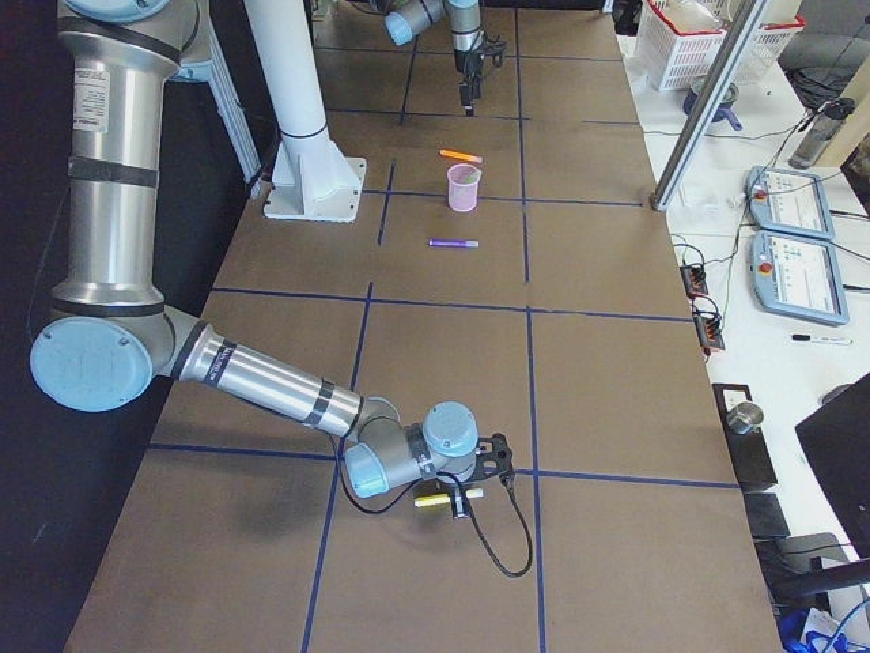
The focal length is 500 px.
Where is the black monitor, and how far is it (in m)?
(835, 438), 0.910 m
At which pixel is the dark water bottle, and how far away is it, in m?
(825, 120), 1.626 m
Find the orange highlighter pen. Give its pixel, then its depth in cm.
(472, 158), 157.2 cm
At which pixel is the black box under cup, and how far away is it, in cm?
(749, 453), 106.7 cm
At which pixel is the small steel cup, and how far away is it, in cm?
(744, 416), 108.3 cm
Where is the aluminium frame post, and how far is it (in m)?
(741, 22), 1.028 m
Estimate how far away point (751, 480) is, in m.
1.047
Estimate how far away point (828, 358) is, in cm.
127.6
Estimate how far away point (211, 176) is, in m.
1.421
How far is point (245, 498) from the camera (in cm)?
97.9
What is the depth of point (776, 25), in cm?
179.5
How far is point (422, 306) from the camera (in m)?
1.238
